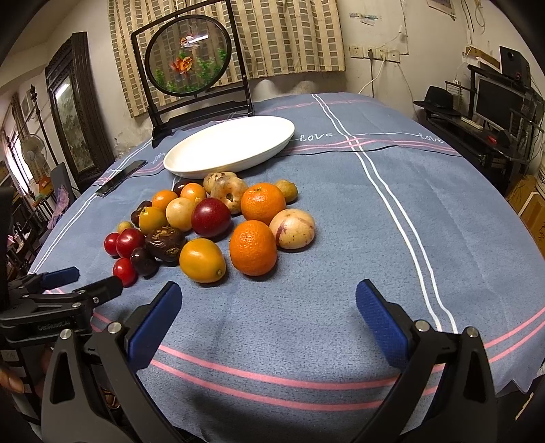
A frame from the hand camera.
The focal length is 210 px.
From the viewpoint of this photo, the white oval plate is 40.0 centimeters away.
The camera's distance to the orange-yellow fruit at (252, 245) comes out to 15.2 centimeters.
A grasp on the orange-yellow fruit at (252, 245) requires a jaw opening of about 3.6 centimeters.
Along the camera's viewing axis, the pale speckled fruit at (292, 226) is 17.5 centimeters out.
